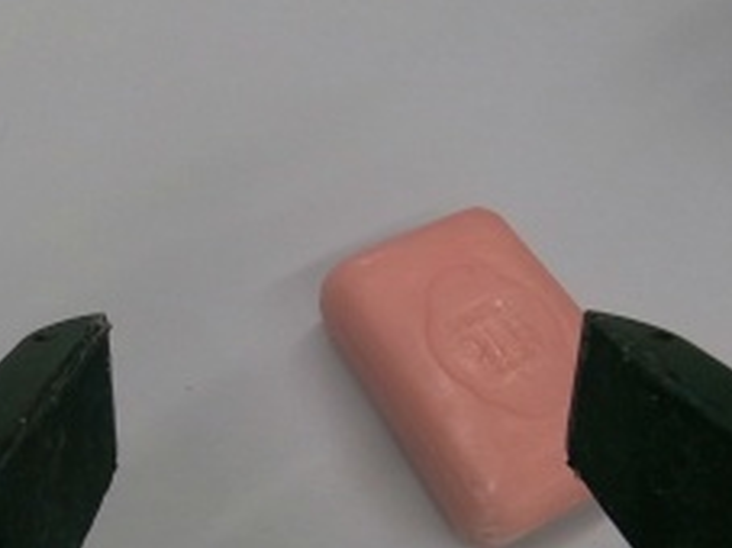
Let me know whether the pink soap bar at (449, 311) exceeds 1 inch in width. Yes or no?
yes
